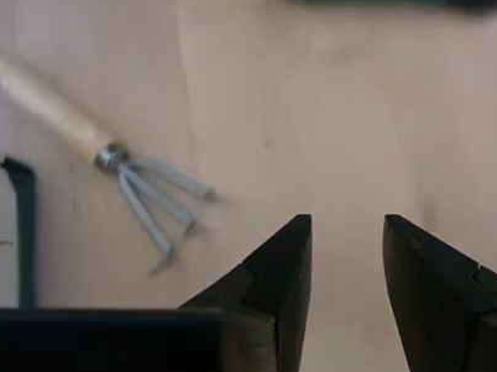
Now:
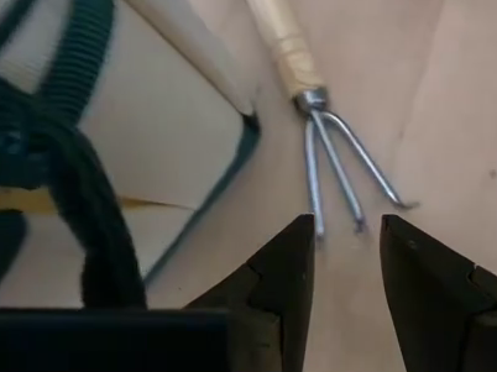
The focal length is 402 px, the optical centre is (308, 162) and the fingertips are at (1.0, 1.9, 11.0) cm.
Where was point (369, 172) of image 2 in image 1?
[184, 187]
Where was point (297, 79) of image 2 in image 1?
[89, 147]
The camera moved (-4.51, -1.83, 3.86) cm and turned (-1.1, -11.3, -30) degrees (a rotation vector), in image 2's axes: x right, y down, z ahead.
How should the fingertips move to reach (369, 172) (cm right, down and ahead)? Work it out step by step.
Same point in image 1: (184, 187)
Lens distortion: small
Without the rotation = (184, 187) rotated by (1.1, 11.3, 30) degrees = (269, 136)
Parallax in x = 269 − 369 = -100 px
Pixels from centre = 269 − 308 = -39 px
Depth = (focal length × move right − pixels from centre × move ahead) ÷ parallax = (402 × (-4.51) − (-39) × 3.86) ÷ (-100) = (-1813.02 − (-150.54)) ÷ (-100) = -1662.48 ÷ (-100) = 16.6 cm
Right of the camera = (x − centre x) × depth ÷ focal length = (369 − 308) × 16.6 ÷ 402 = 2.5 cm
Down from the camera = (y − centre y) × depth ÷ focal length = (172 − 162) × 16.6 ÷ 402 = 0.4 cm
Offset = (right, down, depth) − fingertips = (2.5, 0.4, 16.6) − (1.0, 1.9, 11.0) = (1.5, -1.5, 5.6) cm
Between the fingers? no
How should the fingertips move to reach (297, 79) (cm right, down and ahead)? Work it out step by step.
Same point in image 1: (89, 147)
Lens distortion: small
Without the rotation = (89, 147) rotated by (1.1, 11.3, 30) degrees = (214, 61)
Parallax in x = 214 − 297 = -83 px
Pixels from centre = 214 − 308 = -94 px
Depth = (focal length × move right − pixels from centre × move ahead) ÷ parallax = (402 × (-4.51) − (-94) × 3.86) ÷ (-83) = (-1813.02 − (-362.84)) ÷ (-83) = -1450.18 ÷ (-83) = 17.5 cm
Right of the camera = (x − centre x) × depth ÷ focal length = (297 − 308) × 17.5 ÷ 402 = -0.5 cm
Down from the camera = (y − centre y) × depth ÷ focal length = (79 − 162) × 17.5 ÷ 402 = -3.6 cm
Offset = (right, down, depth) − fingertips = (-0.5, -3.6, 17.5) − (1.0, 1.9, 11.0) = (-1.5, -5.5, 6.5) cm
Between the fingers? no
